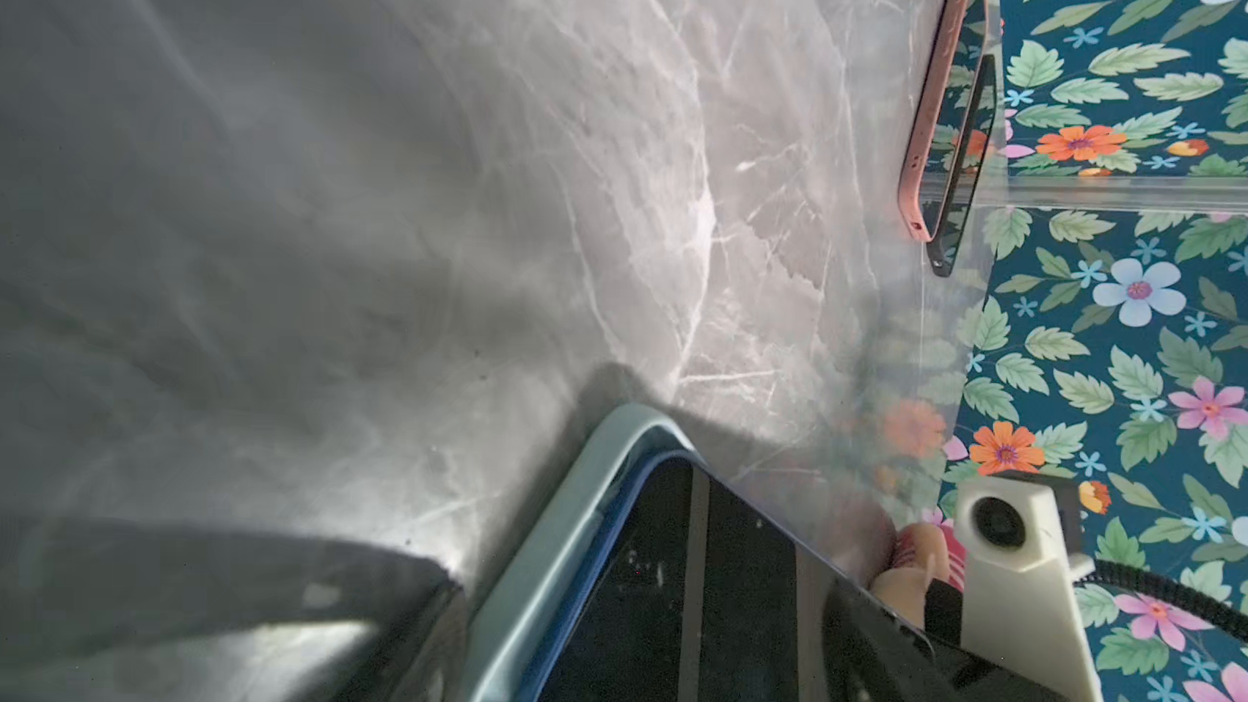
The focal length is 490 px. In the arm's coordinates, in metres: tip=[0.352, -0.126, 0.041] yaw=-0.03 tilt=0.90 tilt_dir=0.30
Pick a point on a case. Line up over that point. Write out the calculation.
Case: at (535, 569)
Spot straight below the gripper: (588, 576)
Error right in the picture ≈ -0.009 m
Error up in the picture ≈ 0.003 m
Picture right, in the arm's axes = (cos(yaw), sin(yaw)) = (cos(-0.03), sin(-0.03)) = (1.000, -0.030)
Picture up, in the arm's axes = (-sin(yaw), cos(yaw)) = (0.030, 1.000)
Move = error right × picture right + error up × picture up = -0.009 × (1.000, -0.030) + 0.003 × (0.030, 1.000) = (-0.009, 0.003) m
Goal = tip + move = (0.352, -0.126) + (-0.009, 0.003) = (0.343, -0.123) m
Length of the move = √((-0.009)² + 0.003²) = 0.009 m
Lined up to begin with (within 0.02 m)? 0.009 < 0.02, so yes
